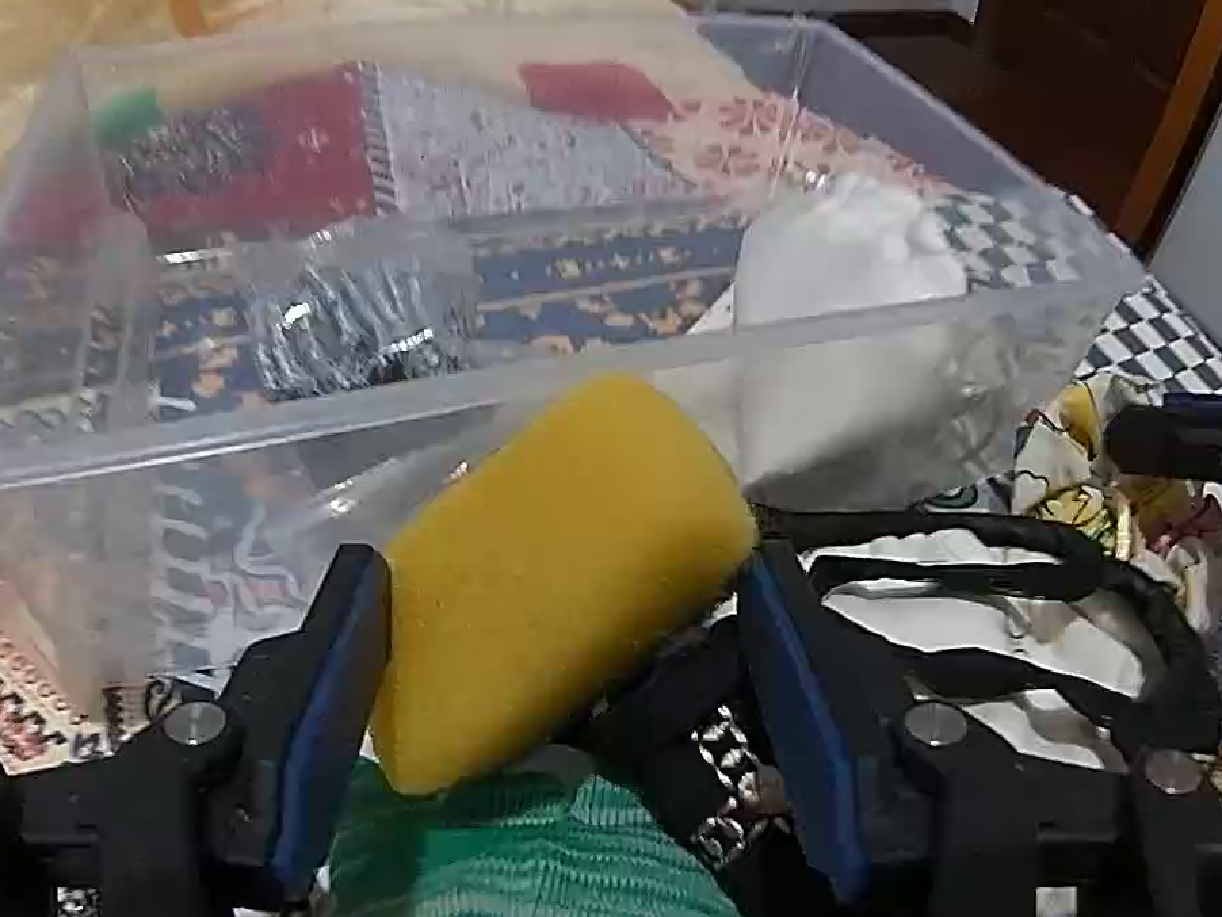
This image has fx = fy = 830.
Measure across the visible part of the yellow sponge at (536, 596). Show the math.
True size ≈ 3.6 cm
Endpoints: (449, 489), (607, 683)
Size in the image = √((607 − 449)² + (683 − 489)²) = 250 px
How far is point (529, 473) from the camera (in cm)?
11.5
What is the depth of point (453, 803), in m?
0.122
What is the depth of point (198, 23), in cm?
51.4
